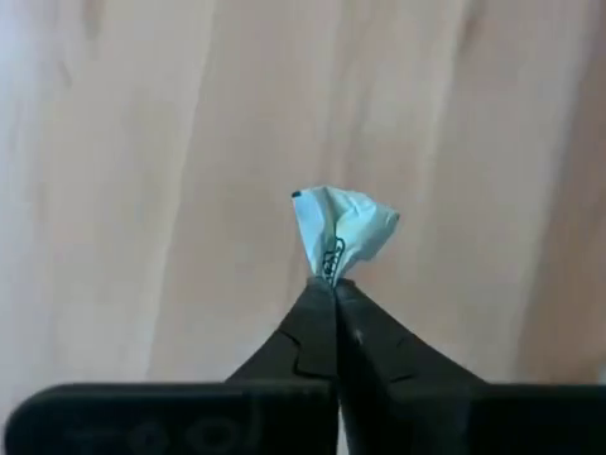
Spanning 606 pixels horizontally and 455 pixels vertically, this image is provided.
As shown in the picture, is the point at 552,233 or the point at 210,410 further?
the point at 552,233

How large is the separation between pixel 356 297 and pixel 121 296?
0.341ft

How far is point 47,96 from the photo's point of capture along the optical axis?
0.157 metres

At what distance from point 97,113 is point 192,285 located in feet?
0.248

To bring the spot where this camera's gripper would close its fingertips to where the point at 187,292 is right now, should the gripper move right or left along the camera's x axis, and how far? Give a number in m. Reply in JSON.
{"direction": "left", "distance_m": 0.053}

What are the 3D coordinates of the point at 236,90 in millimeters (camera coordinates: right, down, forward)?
(-25, -52, 155)

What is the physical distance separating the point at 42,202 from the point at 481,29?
0.590 feet

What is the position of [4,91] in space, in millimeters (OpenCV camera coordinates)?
(-117, -53, 157)

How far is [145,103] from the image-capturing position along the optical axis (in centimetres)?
15.6

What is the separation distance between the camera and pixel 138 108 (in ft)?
0.511

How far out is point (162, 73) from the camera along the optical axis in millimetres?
155

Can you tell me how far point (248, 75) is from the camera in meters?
0.155

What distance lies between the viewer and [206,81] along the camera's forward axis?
15.5 centimetres

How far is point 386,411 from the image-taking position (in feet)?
0.201

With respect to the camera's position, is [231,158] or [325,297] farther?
[231,158]

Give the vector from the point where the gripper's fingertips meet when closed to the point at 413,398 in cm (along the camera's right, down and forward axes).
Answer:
(0.6, 0.2, -5.6)

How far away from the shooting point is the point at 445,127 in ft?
0.502

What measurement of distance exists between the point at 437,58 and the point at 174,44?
0.099m

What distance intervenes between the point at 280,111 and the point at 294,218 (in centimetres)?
4.0

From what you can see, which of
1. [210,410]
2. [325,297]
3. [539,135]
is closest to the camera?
[210,410]

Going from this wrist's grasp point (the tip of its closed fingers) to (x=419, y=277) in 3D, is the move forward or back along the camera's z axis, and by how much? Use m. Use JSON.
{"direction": "forward", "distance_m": 0.044}

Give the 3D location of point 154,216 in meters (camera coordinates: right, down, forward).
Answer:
(-0.057, -0.004, 0.156)

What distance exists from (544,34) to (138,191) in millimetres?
163

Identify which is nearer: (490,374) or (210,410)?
(210,410)

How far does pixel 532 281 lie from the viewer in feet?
0.500

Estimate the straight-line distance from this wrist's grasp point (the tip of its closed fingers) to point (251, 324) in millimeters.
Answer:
56

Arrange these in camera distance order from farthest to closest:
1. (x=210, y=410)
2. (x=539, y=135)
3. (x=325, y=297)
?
(x=539, y=135) → (x=325, y=297) → (x=210, y=410)
